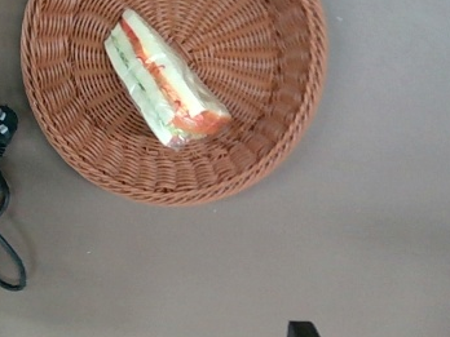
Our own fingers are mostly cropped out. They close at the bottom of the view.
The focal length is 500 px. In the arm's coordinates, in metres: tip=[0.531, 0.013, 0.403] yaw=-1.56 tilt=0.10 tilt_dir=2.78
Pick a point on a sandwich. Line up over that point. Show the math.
Sandwich: pixel (162, 94)
Going straight down, the gripper lands at: (175, 146)
Gap right in the picture ≈ -0.012 m
Gap up in the picture ≈ 0.041 m
Picture right, in the arm's axes = (cos(yaw), sin(yaw)) = (cos(-1.56), sin(-1.56)) = (0.011, -1.000)
Picture up, in the arm's axes = (-sin(yaw), cos(yaw)) = (1.000, 0.011)
Move = gap right · picture right + gap up · picture up = -0.012 · (0.011, -1.000) + 0.041 · (1.000, 0.011) = (0.041, 0.012) m
New position = tip + move = (0.531, 0.013) + (0.041, 0.012) = (0.572, 0.025) m
Length of the move = √(0.041² + 0.012²) = 0.043 m
Lined up before the move (within 0.02 m)? 0.043 ≥ 0.02, so no
